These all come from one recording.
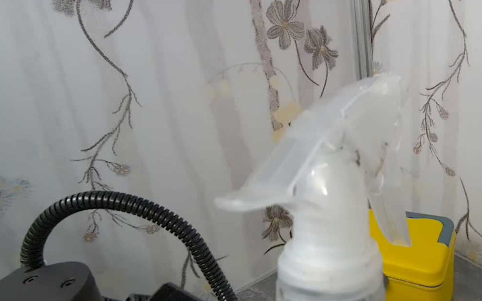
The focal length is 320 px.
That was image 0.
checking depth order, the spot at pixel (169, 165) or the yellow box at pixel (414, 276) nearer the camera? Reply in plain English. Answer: That's the yellow box at pixel (414, 276).
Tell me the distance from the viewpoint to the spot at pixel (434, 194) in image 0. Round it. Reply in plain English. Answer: That's 0.70m.
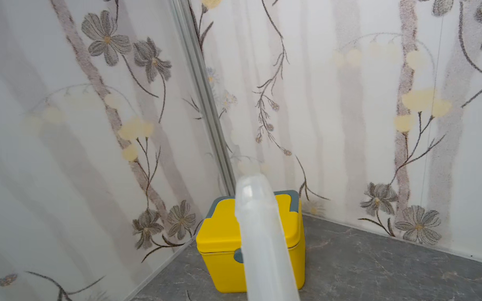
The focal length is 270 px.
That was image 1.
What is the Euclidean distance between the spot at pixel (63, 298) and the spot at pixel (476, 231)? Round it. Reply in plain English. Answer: Just about 0.91m.
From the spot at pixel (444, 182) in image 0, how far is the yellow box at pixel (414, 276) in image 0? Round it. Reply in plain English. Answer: 0.31m or so.
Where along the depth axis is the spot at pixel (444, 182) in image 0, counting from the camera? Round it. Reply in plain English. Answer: Roughly 0.66m.
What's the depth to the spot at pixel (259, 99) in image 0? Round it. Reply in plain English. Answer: Estimated at 0.74m.
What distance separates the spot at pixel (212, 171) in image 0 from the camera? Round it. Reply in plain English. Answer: Looks like 0.74m.
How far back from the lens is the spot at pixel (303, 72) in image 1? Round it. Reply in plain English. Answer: About 0.63m from the camera.
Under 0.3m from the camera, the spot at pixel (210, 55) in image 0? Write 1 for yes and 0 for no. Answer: 0
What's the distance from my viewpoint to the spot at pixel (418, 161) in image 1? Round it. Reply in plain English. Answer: Around 0.53m.
